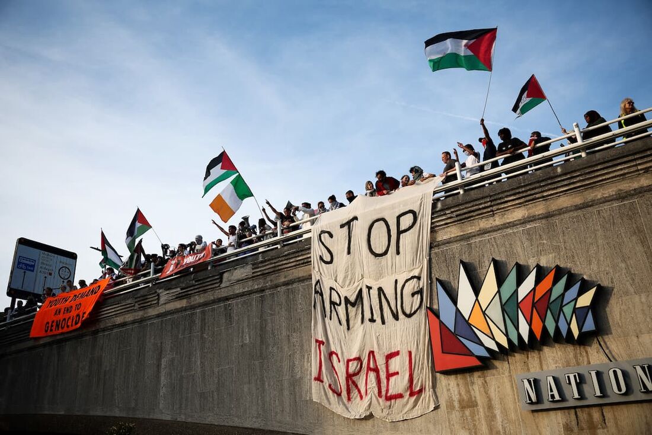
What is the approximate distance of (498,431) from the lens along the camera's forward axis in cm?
987

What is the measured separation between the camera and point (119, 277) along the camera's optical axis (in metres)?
20.7

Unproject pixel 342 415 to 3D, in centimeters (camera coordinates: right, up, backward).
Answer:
(35, -407, -1183)

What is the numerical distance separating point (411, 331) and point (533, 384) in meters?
2.52

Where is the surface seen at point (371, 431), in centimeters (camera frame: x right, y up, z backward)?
(91, -424, -1139)

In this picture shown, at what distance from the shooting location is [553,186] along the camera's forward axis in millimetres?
10617

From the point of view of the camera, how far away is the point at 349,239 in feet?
42.1

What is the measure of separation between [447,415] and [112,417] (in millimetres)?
10468

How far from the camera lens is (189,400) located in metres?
14.8

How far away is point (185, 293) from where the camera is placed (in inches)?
636

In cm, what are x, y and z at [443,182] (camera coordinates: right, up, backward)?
(264, 78, -1291)

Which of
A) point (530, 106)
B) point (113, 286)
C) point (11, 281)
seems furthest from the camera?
point (11, 281)

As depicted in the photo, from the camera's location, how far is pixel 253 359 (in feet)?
45.5

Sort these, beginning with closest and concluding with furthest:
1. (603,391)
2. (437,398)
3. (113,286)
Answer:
(603,391) < (437,398) < (113,286)

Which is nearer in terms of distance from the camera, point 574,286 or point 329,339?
point 574,286

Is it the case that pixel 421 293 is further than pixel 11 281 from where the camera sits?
No

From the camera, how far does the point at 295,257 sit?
45.4 ft

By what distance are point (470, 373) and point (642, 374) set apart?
280 cm

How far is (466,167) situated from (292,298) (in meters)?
5.08

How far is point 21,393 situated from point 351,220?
14.8 metres

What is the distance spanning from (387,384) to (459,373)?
151 cm

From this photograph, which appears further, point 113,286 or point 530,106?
point 113,286

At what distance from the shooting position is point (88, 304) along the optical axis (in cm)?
1875
